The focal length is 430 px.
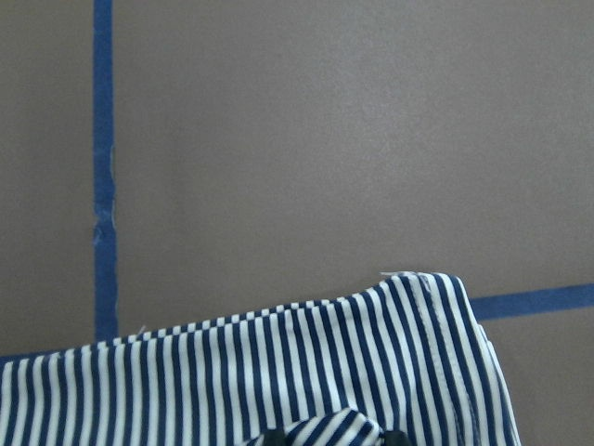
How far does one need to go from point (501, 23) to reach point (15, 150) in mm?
258

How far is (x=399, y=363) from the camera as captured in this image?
0.175m

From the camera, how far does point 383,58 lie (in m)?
0.224

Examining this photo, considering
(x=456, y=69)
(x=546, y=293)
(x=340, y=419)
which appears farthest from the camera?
(x=456, y=69)

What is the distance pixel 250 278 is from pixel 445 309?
8.5cm

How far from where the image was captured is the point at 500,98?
0.717ft

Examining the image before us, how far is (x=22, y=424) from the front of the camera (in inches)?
6.59

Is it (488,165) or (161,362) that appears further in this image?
(488,165)

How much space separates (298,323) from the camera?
18.2 centimetres

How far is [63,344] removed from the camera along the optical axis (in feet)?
0.593

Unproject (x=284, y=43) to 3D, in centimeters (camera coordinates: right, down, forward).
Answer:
(-0.7, -9.4, 22.6)

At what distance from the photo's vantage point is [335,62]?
0.223 metres

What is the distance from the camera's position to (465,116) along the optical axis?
215mm

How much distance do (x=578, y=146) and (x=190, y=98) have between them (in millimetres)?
194

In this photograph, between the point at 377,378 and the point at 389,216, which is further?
the point at 389,216

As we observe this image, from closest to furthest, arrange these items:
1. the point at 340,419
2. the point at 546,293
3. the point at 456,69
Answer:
1. the point at 340,419
2. the point at 546,293
3. the point at 456,69

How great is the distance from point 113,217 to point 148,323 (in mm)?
52

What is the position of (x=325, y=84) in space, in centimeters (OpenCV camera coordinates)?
(1.4, -7.0, 21.9)

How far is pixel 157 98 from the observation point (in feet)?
0.707

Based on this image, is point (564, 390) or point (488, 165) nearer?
point (564, 390)

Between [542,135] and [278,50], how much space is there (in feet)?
0.459

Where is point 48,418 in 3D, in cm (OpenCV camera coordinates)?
(-9.8, 7.8, 16.8)

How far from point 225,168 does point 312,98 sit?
57mm
